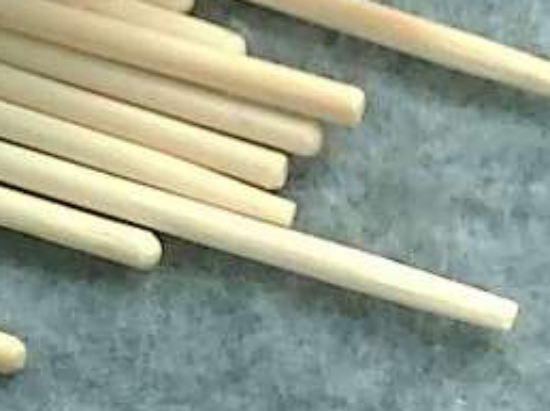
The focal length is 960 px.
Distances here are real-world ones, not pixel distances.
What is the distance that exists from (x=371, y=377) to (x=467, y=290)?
0.062ft

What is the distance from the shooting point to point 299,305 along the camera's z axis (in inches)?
5.60

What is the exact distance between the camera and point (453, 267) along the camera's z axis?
0.461ft

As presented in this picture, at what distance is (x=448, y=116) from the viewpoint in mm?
147

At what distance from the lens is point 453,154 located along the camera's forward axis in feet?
0.48

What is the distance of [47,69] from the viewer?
0.504ft

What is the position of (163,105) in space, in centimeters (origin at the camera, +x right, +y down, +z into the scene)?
(-1.7, -1.5, 15.0)

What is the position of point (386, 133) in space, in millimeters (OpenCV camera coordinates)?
(17, -11, 147)

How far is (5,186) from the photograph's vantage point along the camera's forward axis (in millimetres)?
153

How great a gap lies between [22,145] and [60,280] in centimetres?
2.2

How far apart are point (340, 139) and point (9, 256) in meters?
0.05

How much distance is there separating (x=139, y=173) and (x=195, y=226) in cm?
1.2

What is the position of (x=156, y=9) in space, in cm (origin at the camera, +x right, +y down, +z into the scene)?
(-1.8, -2.9, 15.3)

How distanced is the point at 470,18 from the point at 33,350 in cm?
8.4

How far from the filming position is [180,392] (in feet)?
0.46

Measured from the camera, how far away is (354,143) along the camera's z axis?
0.485ft

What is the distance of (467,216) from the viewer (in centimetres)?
14.2
